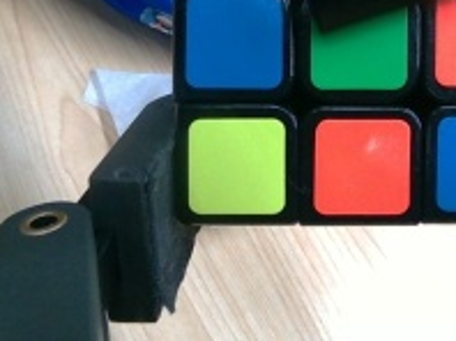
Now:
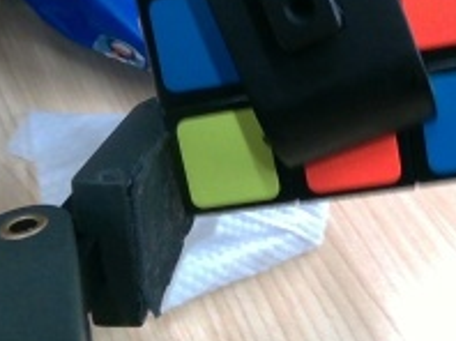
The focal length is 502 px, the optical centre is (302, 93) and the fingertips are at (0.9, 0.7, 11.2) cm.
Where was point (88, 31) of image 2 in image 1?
[137, 4]
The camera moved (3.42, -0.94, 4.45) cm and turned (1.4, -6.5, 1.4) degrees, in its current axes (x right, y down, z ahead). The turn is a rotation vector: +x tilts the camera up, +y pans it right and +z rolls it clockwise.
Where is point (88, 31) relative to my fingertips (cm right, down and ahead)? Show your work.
In image 1: (137, 4)
Lens distortion: small
With the camera's turn undone = (137, 4) rotated by (-1.4, 6.5, -1.4) degrees = (197, 22)
Parallax in x = 197 - 88 = 109 px
Pixels from centre = 197 - 302 = -105 px
Depth = (focal length × move right - pixels from centre × move ahead) / parallax = (502 × 3.42 - (-105) × 4.45) / 109 = (1716.84 - (-467.25)) / 109 = 2184.09 / 109 = 20.0 cm
Right of the camera = (x - centre x) × depth / focal length = (88 - 302) × 20.0 / 502 = -8.5 cm
Down from the camera = (y - centre y) × depth / focal length = (31 - 93) × 20.0 / 502 = -2.5 cm
From the fingertips = (right, down, depth) - fingertips = (-8.5, -2.5, 20.0) - (0.9, 0.7, 11.2) = (-9.4, -3.2, 8.8) cm
Between the fingers? no
